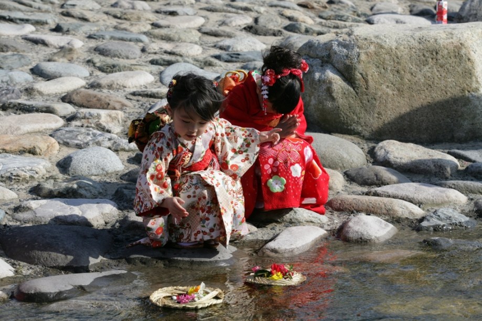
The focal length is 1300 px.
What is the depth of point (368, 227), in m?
8.125
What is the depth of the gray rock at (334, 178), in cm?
989.8
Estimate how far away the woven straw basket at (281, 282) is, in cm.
648.4
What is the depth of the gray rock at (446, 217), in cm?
853.9
